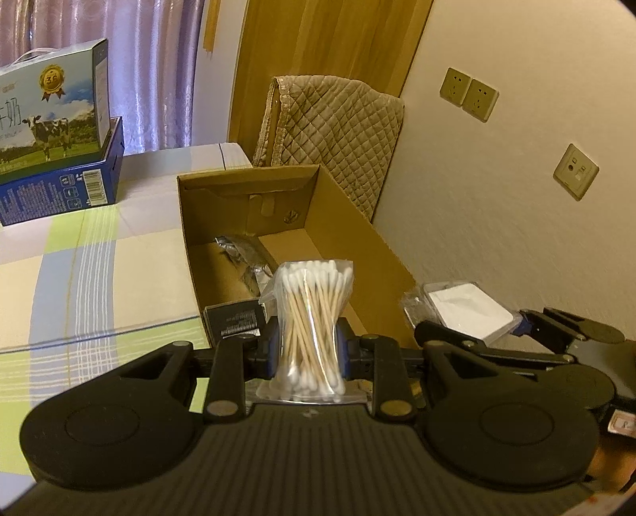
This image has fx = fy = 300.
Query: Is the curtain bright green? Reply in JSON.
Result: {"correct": false, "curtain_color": "pale purple"}
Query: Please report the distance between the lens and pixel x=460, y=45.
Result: Around 56.1 cm.
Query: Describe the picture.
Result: A black gripper holds a clear pack of cotton swabs by an open cardboard box on a checked tablecloth, with cartons, a covered chair and a wall with sockets behind.
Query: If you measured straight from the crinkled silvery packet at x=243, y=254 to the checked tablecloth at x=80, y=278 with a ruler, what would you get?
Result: Around 26.0 cm.
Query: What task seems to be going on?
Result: Moving packaged items into or out of a box
